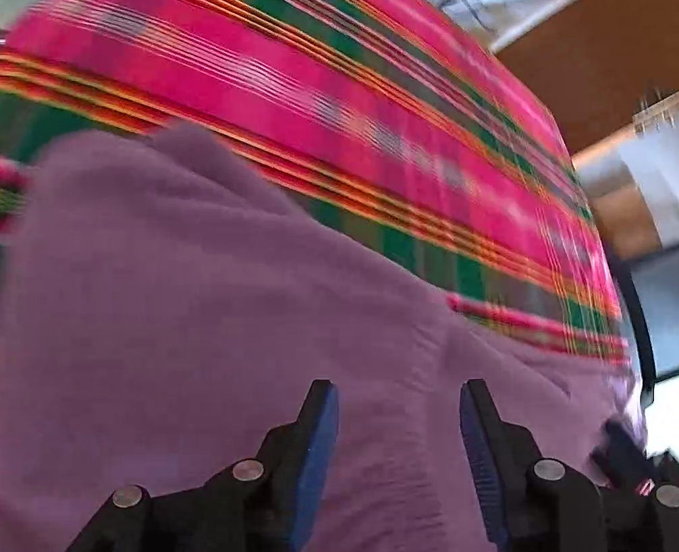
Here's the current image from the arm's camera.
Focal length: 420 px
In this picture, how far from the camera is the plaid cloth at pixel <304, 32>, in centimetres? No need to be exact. I'd estimate 30cm.
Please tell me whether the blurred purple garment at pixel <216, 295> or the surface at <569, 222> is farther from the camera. The surface at <569, 222>.
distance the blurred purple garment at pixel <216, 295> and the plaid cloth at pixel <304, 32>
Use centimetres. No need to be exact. Somewhere around 25cm.
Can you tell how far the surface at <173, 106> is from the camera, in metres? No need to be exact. Looks like 0.20m.
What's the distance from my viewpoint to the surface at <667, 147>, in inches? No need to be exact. The surface at <667, 147> sits about 44in away.
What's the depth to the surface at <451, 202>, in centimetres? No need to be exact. 33cm.
